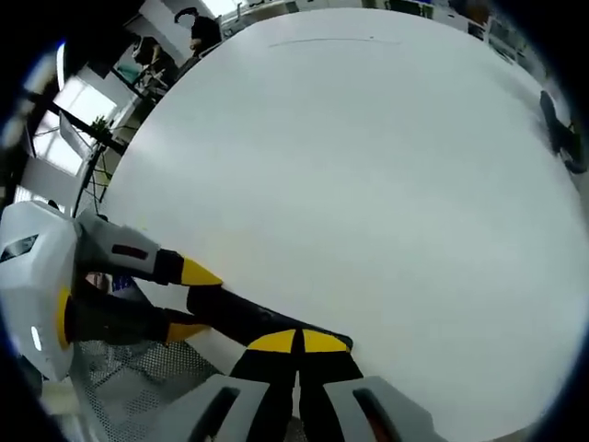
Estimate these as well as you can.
Query: distance camera the spot at pixel x=311, y=278
Result: 147 mm
Query: For this image, determine the depth of the spot at pixel x=274, y=83.
Result: 227 mm
Query: Would you say the spot at pixel x=438, y=168 or the spot at pixel x=232, y=214 is farther from the camera?
Result: The spot at pixel x=232, y=214
Query: Now find how far the spot at pixel x=232, y=214 is from the spot at pixel x=274, y=83.
Result: 217 mm
Query: Along the viewing direction, how far away is the spot at pixel x=236, y=286?
Result: 165 mm
